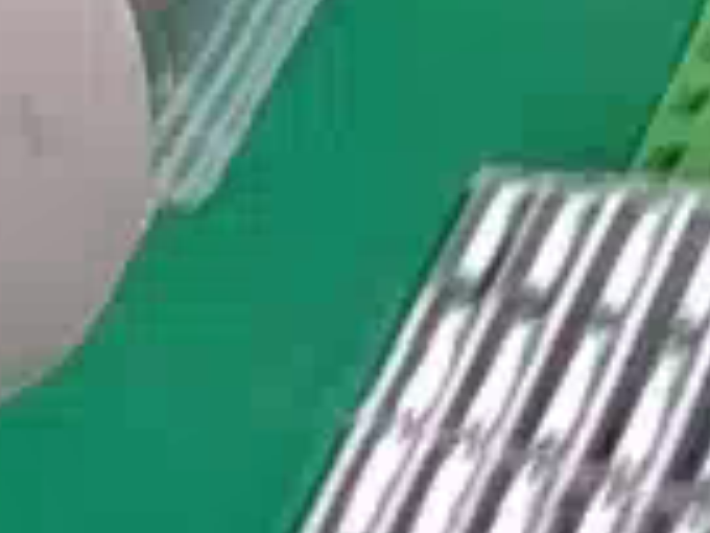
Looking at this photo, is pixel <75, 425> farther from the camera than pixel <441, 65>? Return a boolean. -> false
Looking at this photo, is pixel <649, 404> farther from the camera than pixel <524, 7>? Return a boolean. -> false
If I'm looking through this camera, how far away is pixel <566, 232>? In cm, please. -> 62.6
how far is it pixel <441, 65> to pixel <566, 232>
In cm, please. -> 11.9
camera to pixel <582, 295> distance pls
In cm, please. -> 59.9
